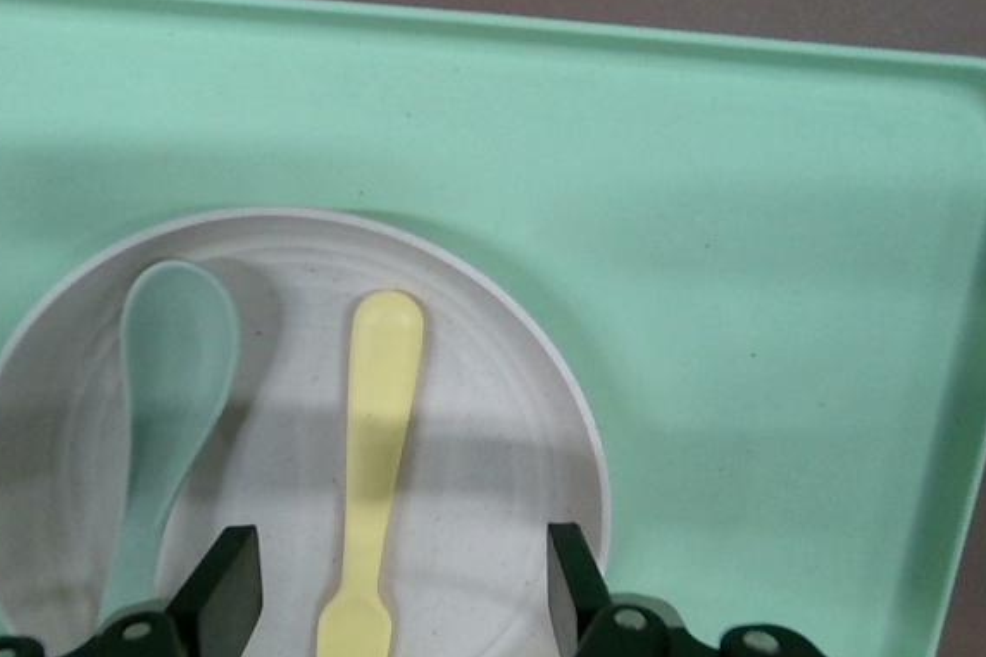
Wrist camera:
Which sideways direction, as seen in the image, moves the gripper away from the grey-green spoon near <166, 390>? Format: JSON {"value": "right"}
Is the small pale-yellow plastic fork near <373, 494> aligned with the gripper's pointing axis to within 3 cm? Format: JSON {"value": true}
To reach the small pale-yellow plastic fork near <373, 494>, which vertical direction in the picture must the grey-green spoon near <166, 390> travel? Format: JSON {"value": "down"}
